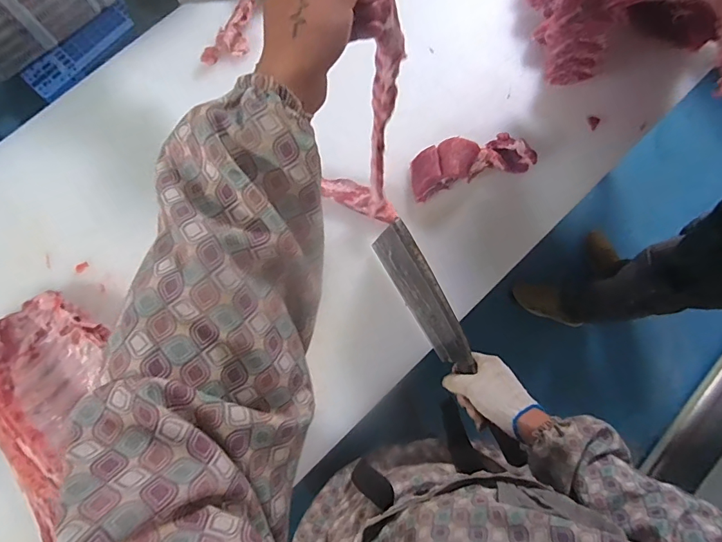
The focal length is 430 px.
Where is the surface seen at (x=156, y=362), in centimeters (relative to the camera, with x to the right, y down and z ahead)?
(-12.0, 5.3, 25.2)

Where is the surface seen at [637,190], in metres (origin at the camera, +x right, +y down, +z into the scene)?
(1.062, -0.310, 1.656)

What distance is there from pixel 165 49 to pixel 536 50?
67.6 cm

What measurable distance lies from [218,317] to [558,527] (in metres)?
0.294

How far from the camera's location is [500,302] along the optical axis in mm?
1569

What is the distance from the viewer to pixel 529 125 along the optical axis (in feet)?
2.627

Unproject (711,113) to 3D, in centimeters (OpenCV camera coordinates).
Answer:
(115.1, -51.7, 141.7)

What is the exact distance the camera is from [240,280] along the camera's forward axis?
267mm

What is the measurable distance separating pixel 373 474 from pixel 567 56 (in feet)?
2.274

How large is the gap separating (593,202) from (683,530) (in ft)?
5.065

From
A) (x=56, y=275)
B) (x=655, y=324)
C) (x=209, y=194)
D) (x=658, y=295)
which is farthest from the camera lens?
(x=655, y=324)

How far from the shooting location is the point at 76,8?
1.543 m

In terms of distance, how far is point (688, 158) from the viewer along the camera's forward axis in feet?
5.017

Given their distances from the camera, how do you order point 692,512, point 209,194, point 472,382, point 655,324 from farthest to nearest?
point 655,324 > point 472,382 > point 692,512 > point 209,194

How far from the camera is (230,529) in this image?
0.220 metres

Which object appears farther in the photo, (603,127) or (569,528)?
(603,127)

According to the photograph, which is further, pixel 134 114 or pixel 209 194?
pixel 134 114

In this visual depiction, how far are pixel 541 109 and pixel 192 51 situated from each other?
648 mm

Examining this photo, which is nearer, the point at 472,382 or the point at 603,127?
the point at 472,382

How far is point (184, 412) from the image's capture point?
0.254m

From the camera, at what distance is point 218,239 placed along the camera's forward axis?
0.258 metres

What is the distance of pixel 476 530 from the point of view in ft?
1.204

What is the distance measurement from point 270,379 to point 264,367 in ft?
0.033
